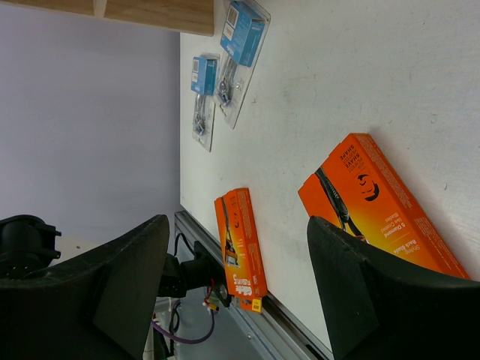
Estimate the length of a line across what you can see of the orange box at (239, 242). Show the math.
Actual size ~ 19.8 cm
Endpoints: (231, 190), (250, 309)
Size in the image = sqrt((250 - 231)**2 + (309 - 190)**2) = 121 px
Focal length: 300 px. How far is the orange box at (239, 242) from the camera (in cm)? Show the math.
Depth = focal length * actual size / size in the image = 300 * 19.8 / 121 = 49.1 cm
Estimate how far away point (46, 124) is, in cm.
70.9
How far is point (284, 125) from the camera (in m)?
0.398
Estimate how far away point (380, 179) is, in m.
0.245
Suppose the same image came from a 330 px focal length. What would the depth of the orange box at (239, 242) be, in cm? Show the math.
Depth = focal length * actual size / size in the image = 330 * 19.8 / 121 = 54.0 cm
